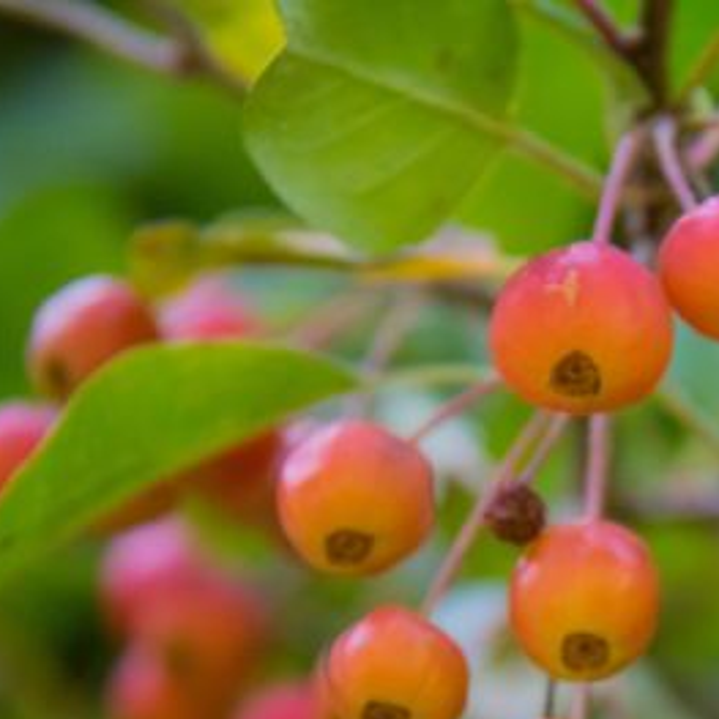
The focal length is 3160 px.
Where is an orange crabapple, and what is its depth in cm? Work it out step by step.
Position in the image: (580, 329)
Endpoints: (487, 334), (673, 326)
Span in pixels = sqrt((673 - 487)^2 + (334 - 326)^2) = 186 px
Actual span: about 1.1 cm
Distance from the camera = focal length * actual span / span in pixels = 3160 * 1.1 / 186 = 18.7 cm
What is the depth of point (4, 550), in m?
0.196
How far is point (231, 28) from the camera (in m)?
0.231
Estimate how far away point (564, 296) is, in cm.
17.8
